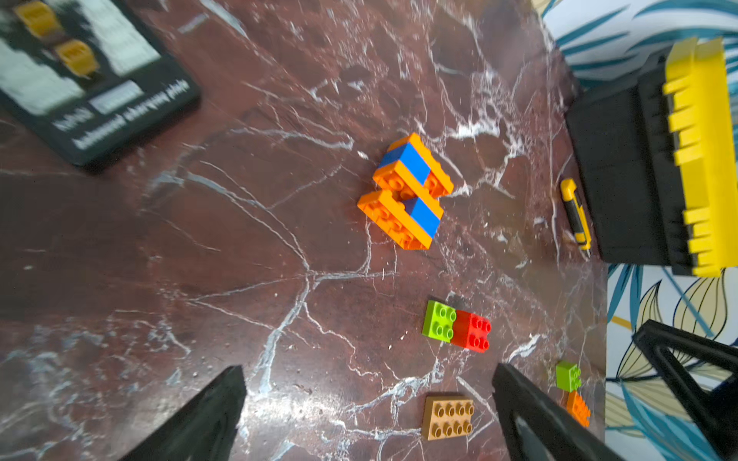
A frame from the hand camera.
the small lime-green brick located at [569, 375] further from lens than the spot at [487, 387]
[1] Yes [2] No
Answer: [1] Yes
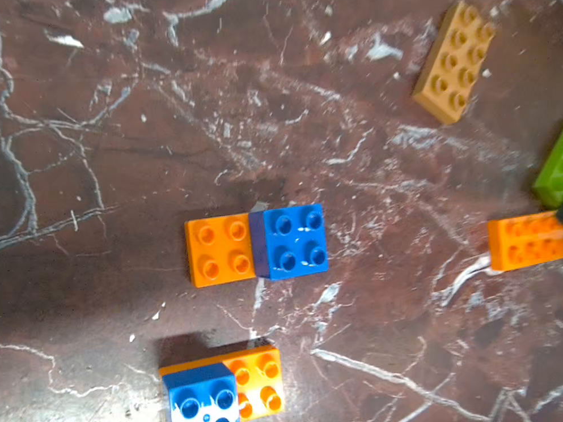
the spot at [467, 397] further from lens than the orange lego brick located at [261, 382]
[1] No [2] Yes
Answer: [2] Yes
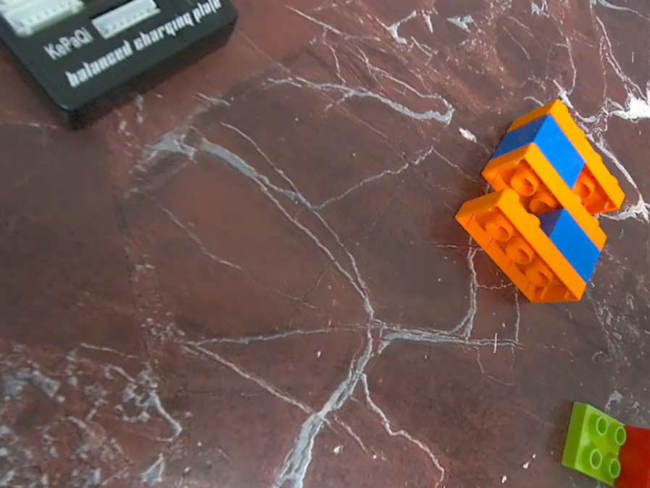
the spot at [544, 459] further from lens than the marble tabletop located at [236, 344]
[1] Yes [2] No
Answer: [1] Yes
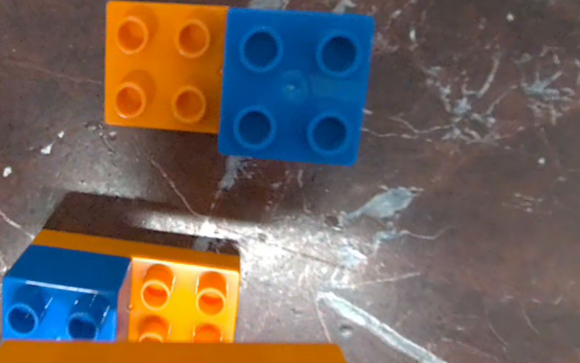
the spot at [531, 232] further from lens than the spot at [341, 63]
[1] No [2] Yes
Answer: [2] Yes
